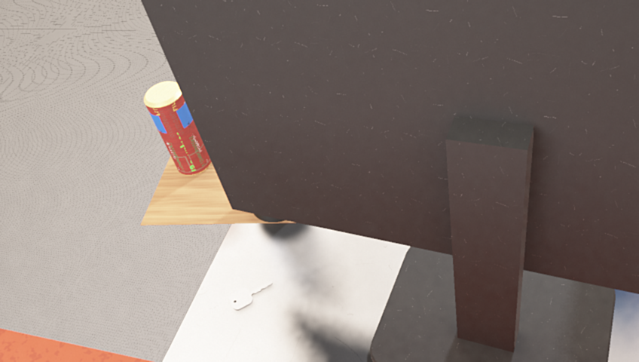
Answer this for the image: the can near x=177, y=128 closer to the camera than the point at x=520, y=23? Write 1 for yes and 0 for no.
0

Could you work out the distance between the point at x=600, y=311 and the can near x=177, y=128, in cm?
Best guess: 55.0 cm.

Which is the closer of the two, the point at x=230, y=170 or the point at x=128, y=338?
I'd say the point at x=230, y=170.

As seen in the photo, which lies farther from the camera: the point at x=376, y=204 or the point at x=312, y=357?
The point at x=312, y=357 is further.

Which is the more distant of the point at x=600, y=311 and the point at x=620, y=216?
I think the point at x=600, y=311.

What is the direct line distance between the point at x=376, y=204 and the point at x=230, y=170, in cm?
Around 15.4 cm.

